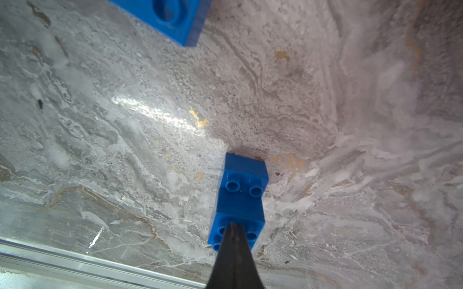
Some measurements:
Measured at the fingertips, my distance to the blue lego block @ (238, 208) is 1.4 cm.
